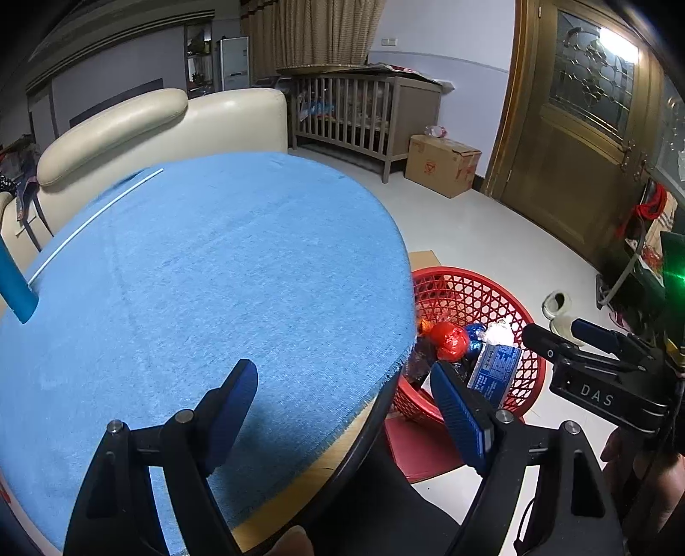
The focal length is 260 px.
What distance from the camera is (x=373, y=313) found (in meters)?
0.25

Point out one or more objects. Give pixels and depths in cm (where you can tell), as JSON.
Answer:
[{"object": "blue-clothed round table", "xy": [206, 265], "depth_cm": 28.7}, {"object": "cream sofa", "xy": [163, 124], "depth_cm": 51.1}, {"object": "thin white rod", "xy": [93, 217]}]

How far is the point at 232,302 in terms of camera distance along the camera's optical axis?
250 mm

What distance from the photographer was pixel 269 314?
0.799ft

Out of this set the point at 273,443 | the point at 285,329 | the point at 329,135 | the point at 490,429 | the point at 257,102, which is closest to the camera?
the point at 490,429

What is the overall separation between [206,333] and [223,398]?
168 mm

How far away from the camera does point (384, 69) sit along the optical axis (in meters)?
1.28

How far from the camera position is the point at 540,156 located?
4.564ft

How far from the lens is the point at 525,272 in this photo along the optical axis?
4.161 feet

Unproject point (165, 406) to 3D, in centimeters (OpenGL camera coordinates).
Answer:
(-14.7, -9.5, -17.0)

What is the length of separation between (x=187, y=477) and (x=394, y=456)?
1.105 feet

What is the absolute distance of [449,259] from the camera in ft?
4.23

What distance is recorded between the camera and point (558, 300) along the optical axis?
1047mm

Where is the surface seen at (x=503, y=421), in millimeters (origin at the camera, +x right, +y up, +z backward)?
(52, -41, -66)

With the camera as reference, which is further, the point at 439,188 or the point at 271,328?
the point at 439,188

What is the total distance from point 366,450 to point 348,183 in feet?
1.37

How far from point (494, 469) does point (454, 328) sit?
278 mm

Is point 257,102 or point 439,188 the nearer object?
point 257,102
